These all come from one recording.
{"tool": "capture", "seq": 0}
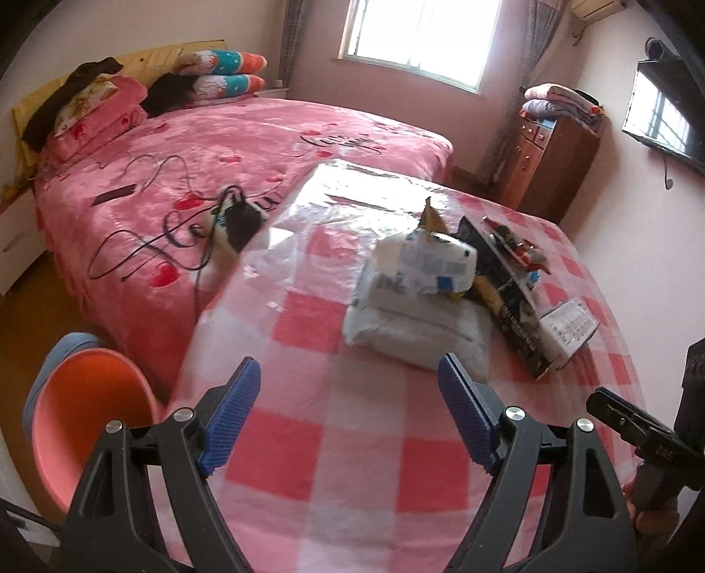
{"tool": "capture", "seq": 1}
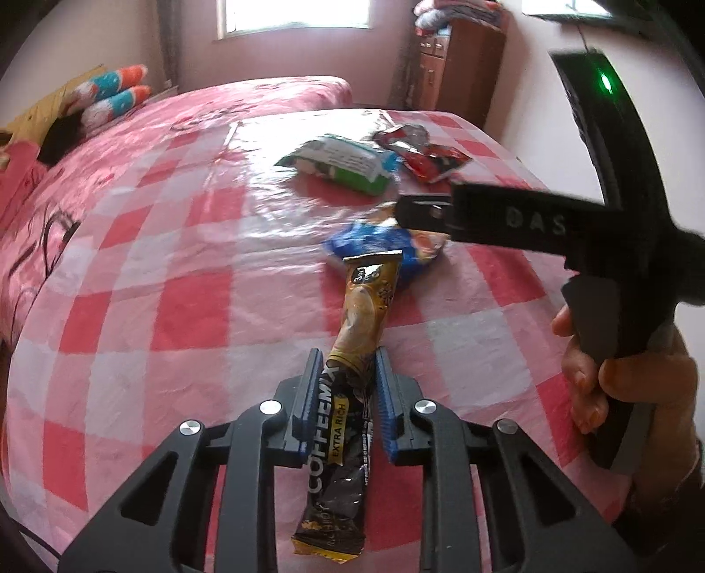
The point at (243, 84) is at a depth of 1.153 m.
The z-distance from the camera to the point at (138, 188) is 0.243 m.
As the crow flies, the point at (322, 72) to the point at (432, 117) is 2.213 m.
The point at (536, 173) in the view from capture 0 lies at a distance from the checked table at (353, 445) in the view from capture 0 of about 1.635 m.
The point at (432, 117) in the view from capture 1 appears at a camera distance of 0.398 m.
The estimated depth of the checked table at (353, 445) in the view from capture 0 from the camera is 0.158 m.
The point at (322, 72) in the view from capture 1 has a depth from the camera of 1.856 m.
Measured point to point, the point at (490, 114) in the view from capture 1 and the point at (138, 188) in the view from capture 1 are 1.575 m apart.
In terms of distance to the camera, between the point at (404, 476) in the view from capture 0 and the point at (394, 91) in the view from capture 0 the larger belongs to the point at (394, 91) in the view from capture 0.
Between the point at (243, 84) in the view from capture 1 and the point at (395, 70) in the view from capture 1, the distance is 1.383 m.
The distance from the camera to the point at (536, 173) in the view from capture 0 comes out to 1.153 m.
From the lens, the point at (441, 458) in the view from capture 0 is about 0.157 m away.
